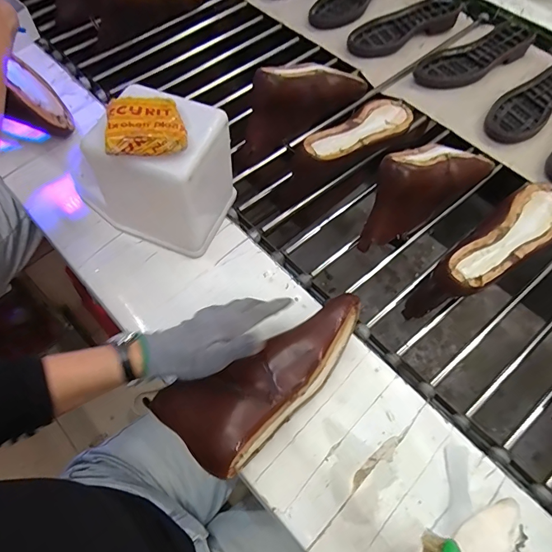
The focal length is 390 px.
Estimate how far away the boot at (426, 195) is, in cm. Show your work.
Opposite edges: (358, 249), (484, 157)
Real size ≈ 25.3 cm
Size in pixels = √((484 − 358)² + (249 − 157)²) = 156 px
Distance from the camera = focal length × real size ÷ size in pixels = 390 × 25.3 ÷ 156 = 63.2 cm
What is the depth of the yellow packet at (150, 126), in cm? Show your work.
Opposite edges: (104, 132), (187, 132)
Real size ≈ 9.8 cm
Size in pixels = 187 − 104 = 83 px
Distance from the camera = focal length × real size ÷ size in pixels = 390 × 9.8 ÷ 83 = 46.0 cm
